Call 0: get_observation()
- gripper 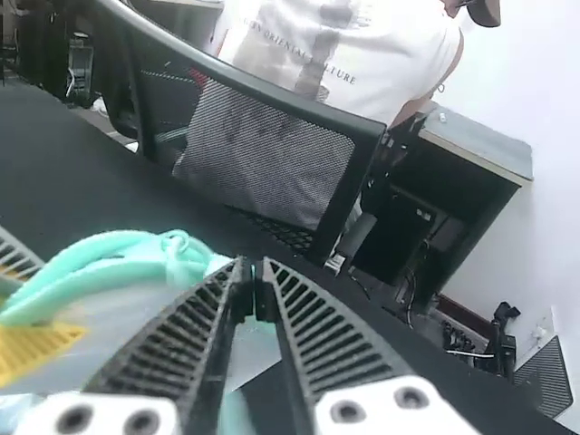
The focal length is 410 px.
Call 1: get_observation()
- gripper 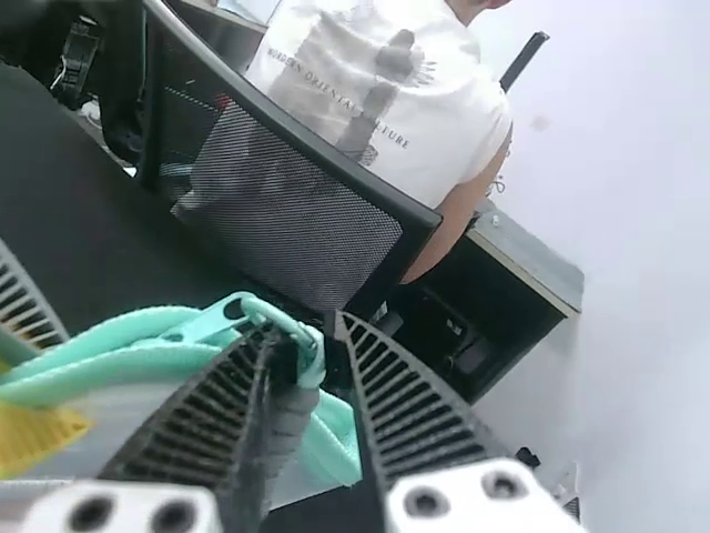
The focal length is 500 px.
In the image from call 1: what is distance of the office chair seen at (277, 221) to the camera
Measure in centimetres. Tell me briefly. Looks like 60.1 centimetres.
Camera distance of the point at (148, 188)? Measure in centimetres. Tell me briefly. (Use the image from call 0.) Maybe 56.0 centimetres.
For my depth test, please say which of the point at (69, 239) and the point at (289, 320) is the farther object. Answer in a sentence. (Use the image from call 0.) The point at (69, 239) is the more distant one.
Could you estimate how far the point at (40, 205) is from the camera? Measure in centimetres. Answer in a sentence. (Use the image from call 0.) It's about 46.5 centimetres away.
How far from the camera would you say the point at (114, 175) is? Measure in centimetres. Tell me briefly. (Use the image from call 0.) Approximately 56.2 centimetres.
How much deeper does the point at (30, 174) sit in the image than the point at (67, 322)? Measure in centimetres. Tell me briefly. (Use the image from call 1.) Looks like 12.8 centimetres.
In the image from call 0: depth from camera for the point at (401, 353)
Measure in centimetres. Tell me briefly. 44.8 centimetres from the camera.
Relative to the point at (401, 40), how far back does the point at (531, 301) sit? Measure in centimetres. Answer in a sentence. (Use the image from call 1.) It's 71.2 centimetres farther away.
